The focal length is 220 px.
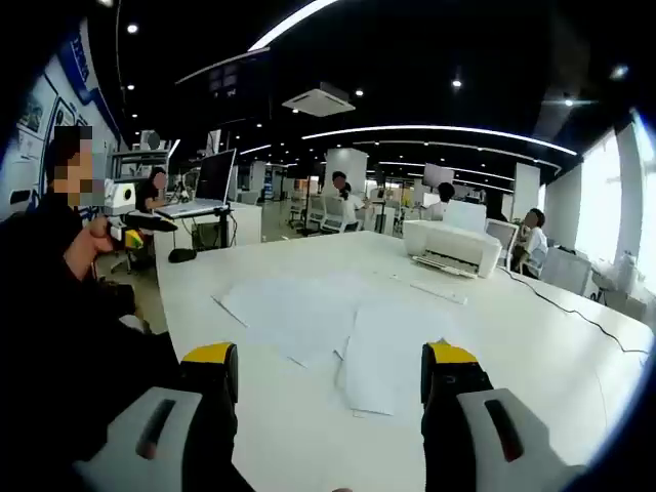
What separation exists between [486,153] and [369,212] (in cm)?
376.5

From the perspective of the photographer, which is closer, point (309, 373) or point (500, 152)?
point (309, 373)

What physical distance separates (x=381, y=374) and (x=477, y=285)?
1.725 feet

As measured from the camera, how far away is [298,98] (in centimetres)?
273.7

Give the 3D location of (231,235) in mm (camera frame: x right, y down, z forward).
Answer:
(-977, -140, 1999)

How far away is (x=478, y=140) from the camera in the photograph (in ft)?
11.635

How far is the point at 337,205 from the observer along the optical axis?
3.358 meters

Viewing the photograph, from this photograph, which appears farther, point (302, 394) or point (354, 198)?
point (354, 198)

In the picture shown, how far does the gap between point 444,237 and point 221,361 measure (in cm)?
83.9

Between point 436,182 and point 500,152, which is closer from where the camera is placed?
point 436,182

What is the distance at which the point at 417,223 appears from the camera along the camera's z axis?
0.805 metres

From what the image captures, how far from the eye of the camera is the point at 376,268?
2.232 ft

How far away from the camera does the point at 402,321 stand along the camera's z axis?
0.385 m

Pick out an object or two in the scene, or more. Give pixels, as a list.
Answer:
- tabletop [533,349]

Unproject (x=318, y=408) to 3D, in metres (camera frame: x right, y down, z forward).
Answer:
(-0.012, 0.180, 0.195)

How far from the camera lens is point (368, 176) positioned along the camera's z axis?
5161 millimetres

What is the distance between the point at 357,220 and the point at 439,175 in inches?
58.34

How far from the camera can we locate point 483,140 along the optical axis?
3445 mm
